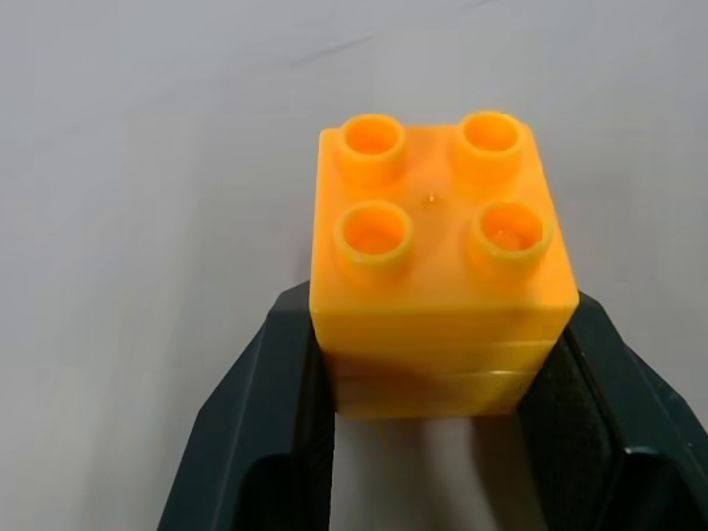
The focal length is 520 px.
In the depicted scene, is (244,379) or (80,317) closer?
(244,379)

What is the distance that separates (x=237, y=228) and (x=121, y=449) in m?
0.051

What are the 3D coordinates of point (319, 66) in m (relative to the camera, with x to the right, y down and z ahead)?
(-0.010, -0.056, 0.147)

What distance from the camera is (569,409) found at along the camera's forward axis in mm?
66

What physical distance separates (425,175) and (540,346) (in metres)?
0.029

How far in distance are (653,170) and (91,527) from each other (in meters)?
0.135

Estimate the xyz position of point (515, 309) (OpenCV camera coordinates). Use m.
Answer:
(0.020, 0.005, 0.064)

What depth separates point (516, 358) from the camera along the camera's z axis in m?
0.073

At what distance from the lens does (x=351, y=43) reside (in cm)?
15.0

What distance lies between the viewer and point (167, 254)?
0.119 m

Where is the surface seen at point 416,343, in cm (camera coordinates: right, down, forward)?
(0.8, 1.1, 7.0)

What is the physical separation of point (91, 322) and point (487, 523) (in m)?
0.087

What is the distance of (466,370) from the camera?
7.6cm

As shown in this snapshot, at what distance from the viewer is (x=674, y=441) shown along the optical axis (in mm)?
57

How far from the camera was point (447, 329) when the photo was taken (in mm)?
68

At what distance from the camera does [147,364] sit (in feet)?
0.344

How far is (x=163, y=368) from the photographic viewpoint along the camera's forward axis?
0.104 meters

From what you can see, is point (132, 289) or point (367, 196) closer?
point (367, 196)

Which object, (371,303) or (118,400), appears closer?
(371,303)

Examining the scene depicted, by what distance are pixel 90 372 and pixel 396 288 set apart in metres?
0.072
